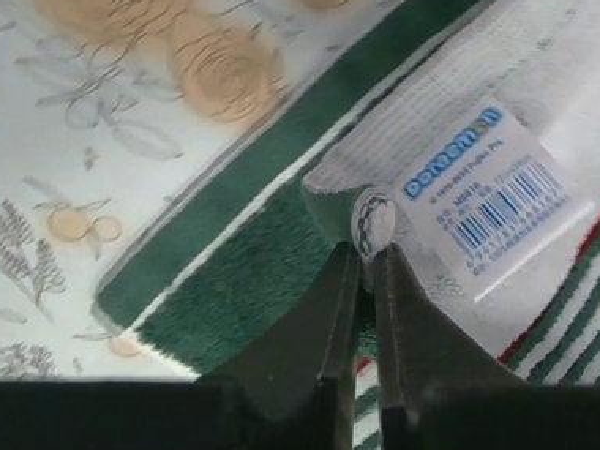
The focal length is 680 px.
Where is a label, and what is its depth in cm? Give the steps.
Location: (490, 201)
Endpoints: (439, 139), (534, 253)
Size in pixels = sqrt((534 - 439)^2 + (253 - 139)^2) = 148 px
Actual size ≈ 3.4 cm
Depth = focal length * actual size / size in pixels = 680 * 3.4 / 148 = 15.6 cm
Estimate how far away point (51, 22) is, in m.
0.18
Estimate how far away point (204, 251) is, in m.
0.21
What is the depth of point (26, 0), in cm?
17.6
